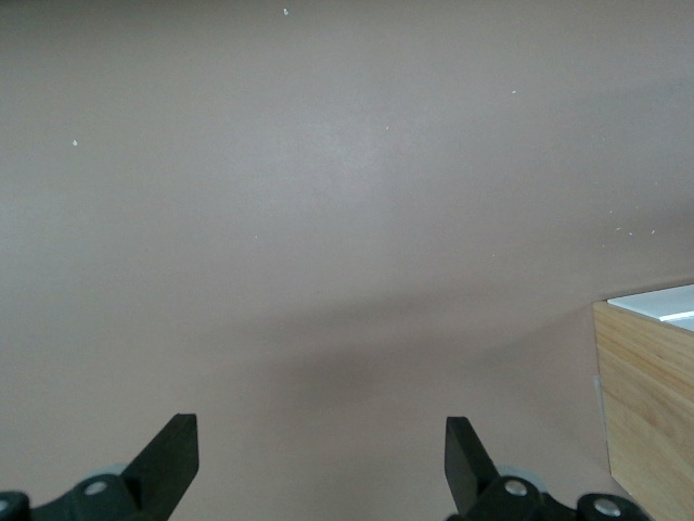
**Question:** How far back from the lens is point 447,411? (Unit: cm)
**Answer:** 57.3 centimetres

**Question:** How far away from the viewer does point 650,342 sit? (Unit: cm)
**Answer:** 45.6 centimetres

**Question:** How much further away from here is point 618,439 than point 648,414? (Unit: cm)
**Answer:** 7.3 centimetres

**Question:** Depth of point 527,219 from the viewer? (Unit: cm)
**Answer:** 54.4 centimetres

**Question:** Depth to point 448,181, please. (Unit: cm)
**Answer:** 53.9 centimetres

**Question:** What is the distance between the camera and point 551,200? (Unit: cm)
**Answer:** 54.1 centimetres

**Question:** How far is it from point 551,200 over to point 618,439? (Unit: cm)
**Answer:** 32.8 centimetres

